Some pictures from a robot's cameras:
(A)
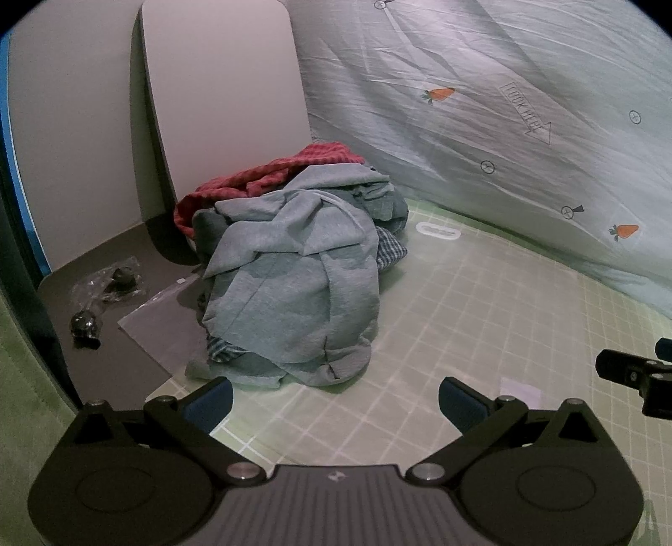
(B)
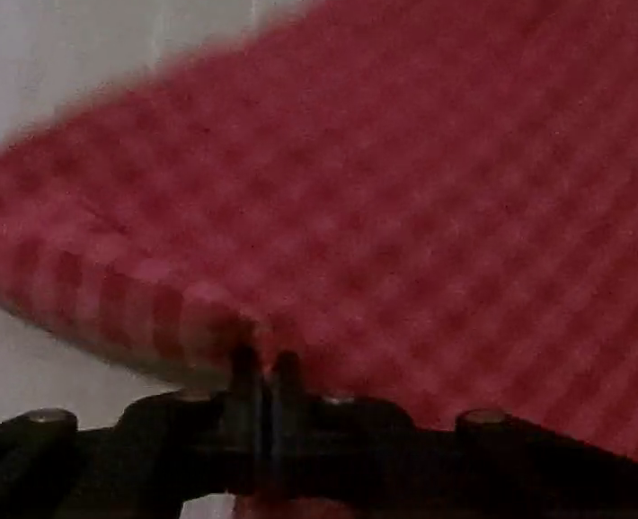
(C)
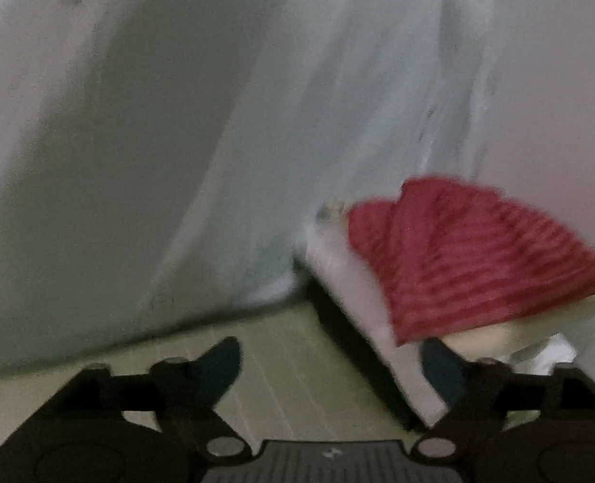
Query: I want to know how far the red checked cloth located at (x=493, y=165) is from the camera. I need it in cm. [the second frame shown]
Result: approx. 21.7 centimeters
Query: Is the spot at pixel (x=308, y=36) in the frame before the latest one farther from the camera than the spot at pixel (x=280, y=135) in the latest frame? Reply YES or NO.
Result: NO
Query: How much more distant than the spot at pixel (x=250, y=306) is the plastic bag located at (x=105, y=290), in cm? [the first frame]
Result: approx. 13.0 centimeters
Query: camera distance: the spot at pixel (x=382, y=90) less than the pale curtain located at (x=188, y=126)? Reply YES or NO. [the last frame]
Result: NO
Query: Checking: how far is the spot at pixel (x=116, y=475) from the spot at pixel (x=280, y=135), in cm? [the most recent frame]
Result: approx. 39.2 centimeters
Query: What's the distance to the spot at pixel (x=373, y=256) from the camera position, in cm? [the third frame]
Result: approx. 30.9 centimeters
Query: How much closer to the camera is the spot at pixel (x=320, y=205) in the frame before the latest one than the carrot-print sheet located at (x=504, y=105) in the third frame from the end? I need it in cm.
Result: 25.6 centimeters
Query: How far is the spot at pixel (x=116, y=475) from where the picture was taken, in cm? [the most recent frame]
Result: approx. 4.8 centimeters
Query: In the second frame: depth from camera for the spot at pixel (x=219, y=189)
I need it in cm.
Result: approx. 19.9 centimeters
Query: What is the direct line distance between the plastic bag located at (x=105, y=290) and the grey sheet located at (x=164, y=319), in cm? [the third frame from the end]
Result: approx. 14.9 centimeters
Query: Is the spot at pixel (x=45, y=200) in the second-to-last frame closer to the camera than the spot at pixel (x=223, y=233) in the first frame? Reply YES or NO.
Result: YES
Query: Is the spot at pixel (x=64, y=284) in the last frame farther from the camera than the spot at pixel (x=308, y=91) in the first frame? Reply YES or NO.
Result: NO
